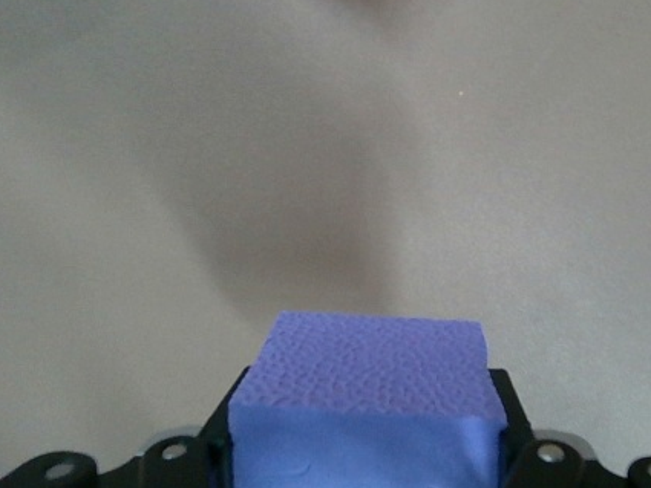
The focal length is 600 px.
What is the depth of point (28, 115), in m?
0.24
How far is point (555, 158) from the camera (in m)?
0.25
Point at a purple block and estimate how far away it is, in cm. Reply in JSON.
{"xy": [368, 421], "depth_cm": 12.4}
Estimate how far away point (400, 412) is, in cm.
12.5
